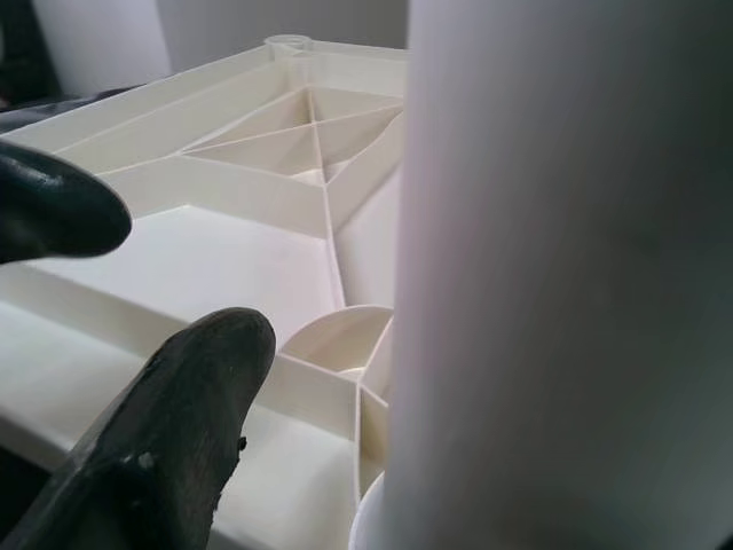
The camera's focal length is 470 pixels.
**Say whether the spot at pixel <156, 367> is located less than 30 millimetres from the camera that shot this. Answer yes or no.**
no

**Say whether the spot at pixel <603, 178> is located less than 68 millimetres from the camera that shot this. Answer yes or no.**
yes

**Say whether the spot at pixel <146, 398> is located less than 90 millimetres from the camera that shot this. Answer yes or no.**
yes

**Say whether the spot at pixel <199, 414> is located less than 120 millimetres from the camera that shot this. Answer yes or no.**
yes

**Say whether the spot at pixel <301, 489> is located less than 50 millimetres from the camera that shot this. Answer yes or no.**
no

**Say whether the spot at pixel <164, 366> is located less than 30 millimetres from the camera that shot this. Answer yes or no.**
no

